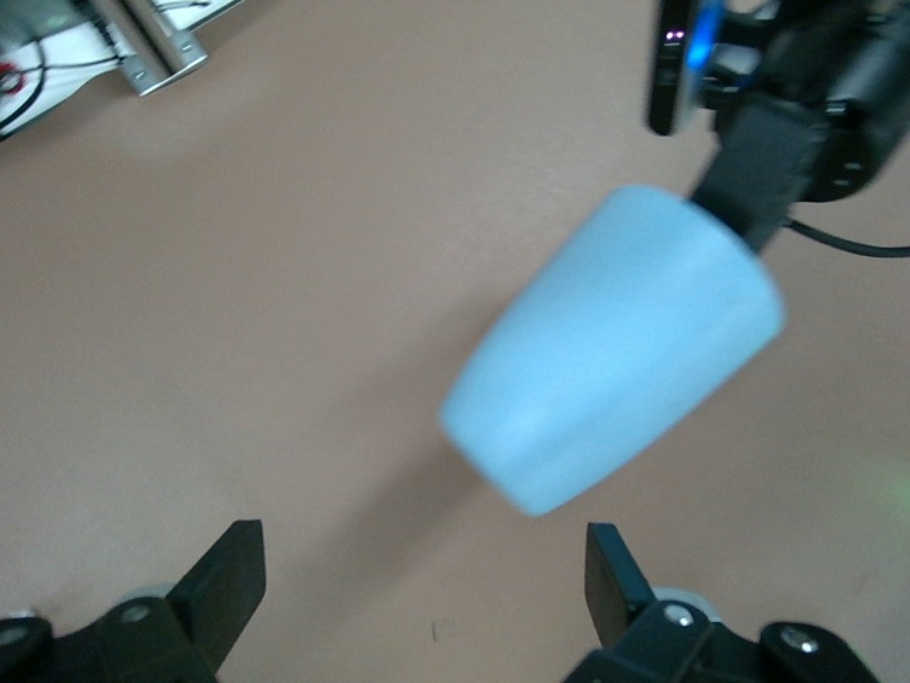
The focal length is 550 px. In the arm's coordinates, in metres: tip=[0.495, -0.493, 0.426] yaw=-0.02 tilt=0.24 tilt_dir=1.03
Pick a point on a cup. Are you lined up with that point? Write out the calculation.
Cup: at (616, 367)
Going straight down, the gripper lands at: (403, 454)
Error right in the picture ≈ 0.084 m
Error up in the picture ≈ 0.061 m
Picture right, in the arm's axes = (cos(yaw), sin(yaw)) = (cos(-0.02), sin(-0.02)) = (1.000, -0.020)
Picture up, in the arm's axes = (-sin(yaw), cos(yaw)) = (0.020, 1.000)
Move = error right × picture right + error up × picture up = 0.084 × (1.000, -0.020) + 0.061 × (0.020, 1.000) = (0.085, 0.059) m
Goal = tip + move = (0.495, -0.493) + (0.085, 0.059) = (0.580, -0.434) m
Length of the move = √(0.085² + 0.059²) = 0.103 m
Lined up (within 0.02 m)? 0.103 ≥ 0.02, so no
